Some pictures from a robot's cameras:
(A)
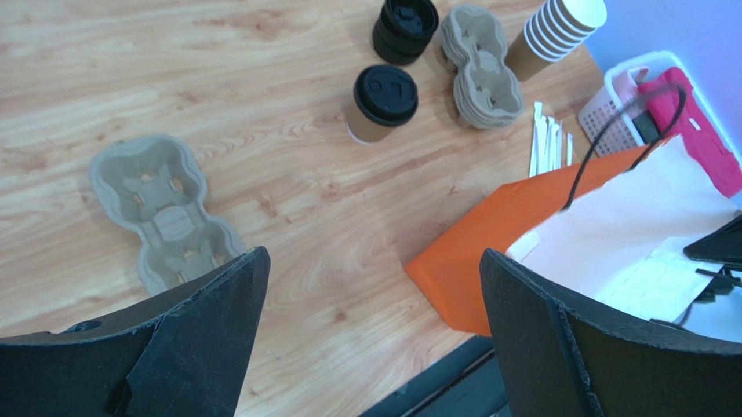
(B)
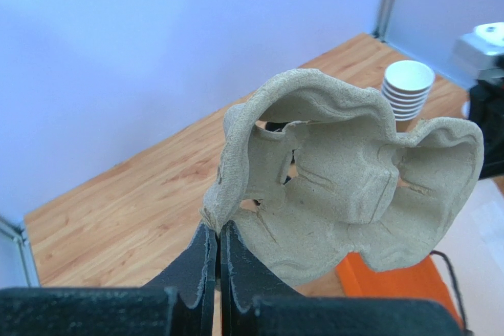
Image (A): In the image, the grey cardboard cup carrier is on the left.
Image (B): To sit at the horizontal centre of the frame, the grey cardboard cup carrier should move left.
